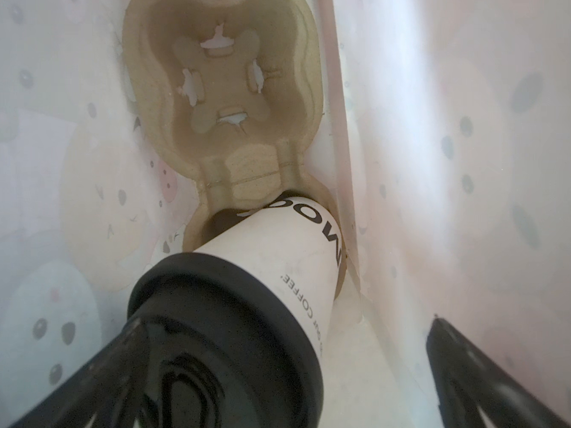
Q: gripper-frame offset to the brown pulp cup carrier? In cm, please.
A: left 3.9, then up 4.5, then forward 14.2
